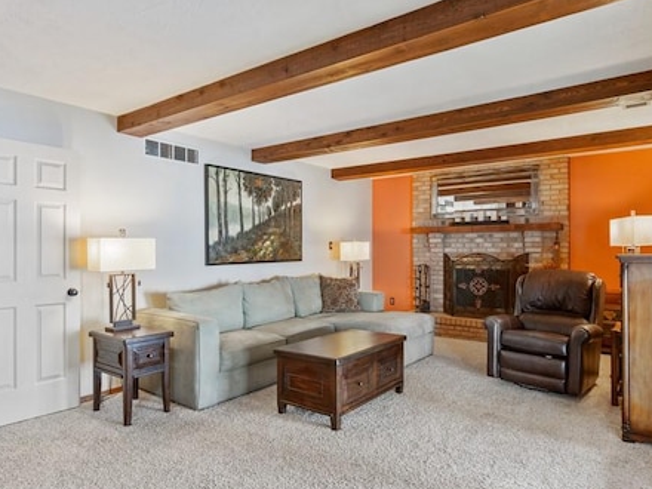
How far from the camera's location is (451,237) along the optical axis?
679 cm

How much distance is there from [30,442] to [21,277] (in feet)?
3.77

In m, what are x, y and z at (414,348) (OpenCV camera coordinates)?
(0.93, 1.11, 4.91)

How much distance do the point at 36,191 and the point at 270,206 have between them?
2.66m

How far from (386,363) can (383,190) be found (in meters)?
4.22

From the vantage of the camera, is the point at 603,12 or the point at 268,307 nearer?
the point at 603,12

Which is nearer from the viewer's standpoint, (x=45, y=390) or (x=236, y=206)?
(x=45, y=390)

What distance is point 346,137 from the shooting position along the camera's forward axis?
480cm

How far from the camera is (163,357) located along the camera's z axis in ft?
11.5

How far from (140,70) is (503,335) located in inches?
143

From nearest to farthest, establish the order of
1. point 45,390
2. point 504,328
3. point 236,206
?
1. point 45,390
2. point 504,328
3. point 236,206

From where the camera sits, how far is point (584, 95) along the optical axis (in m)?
3.40

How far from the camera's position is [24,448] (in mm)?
2858

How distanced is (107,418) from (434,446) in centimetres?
233

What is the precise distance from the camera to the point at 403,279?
7.25 m

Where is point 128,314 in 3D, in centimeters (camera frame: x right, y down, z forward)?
(-174, 62, 408)

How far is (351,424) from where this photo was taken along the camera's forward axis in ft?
10.6

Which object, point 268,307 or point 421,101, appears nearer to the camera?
point 421,101

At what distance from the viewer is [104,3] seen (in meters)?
2.25

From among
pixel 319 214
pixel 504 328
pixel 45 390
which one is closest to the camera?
pixel 45 390

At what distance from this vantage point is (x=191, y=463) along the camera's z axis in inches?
104

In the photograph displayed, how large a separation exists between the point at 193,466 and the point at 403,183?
5.53 m

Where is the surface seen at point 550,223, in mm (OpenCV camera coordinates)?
(2836, -265, 5927)
